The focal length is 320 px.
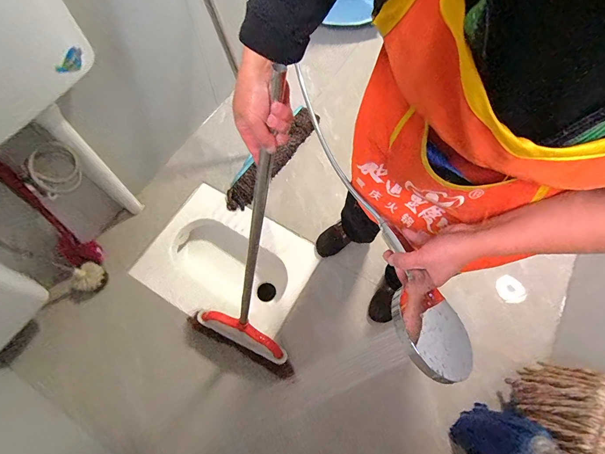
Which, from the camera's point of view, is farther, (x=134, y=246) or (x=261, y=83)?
(x=134, y=246)

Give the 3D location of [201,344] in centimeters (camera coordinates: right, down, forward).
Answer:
(-31.0, 35.9, 98.0)

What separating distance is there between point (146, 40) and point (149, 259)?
29.74 inches

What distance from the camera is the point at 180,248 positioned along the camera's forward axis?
1.266 metres

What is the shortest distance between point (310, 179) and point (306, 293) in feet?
1.361

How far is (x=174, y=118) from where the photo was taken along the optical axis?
144.6 cm

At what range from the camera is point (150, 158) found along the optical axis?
1.492 meters

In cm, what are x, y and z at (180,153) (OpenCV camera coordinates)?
(-51.5, -31.3, 135.2)

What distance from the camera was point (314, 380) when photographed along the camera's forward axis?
0.979 metres

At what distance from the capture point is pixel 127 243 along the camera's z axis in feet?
3.924

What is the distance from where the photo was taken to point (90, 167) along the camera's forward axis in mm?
968

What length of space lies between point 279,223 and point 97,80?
2.577ft

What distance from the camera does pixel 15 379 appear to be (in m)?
0.958

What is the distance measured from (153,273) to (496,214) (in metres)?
1.084

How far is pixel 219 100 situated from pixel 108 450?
1.418 m

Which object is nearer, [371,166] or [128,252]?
[371,166]

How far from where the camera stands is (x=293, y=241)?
1170mm

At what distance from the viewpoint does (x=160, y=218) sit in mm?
1256

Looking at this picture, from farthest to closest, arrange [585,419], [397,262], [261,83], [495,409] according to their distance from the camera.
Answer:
[495,409]
[585,419]
[397,262]
[261,83]

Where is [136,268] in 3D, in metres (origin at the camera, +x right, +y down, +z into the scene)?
(-0.591, 0.147, 1.140)

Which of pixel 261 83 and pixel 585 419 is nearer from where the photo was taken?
pixel 261 83

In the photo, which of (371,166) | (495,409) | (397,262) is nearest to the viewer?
(397,262)

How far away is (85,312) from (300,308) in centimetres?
74.5
